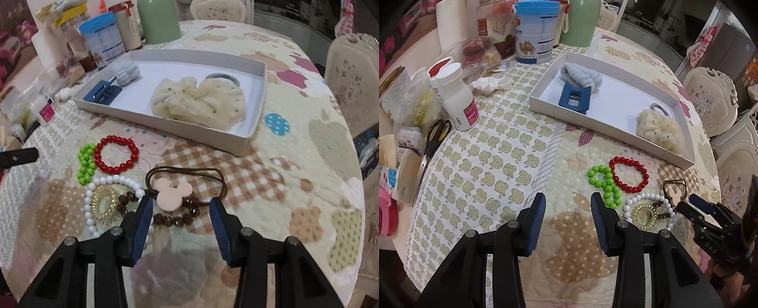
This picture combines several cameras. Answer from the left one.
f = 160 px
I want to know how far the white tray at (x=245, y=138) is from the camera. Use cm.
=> around 15 cm
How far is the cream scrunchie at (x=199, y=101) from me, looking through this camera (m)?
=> around 0.18 m
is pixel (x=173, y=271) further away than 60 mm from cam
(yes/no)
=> yes
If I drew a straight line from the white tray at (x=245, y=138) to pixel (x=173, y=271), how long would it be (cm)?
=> around 14 cm
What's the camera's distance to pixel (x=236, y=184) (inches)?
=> around 6 in
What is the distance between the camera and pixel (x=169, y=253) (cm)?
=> around 13 cm
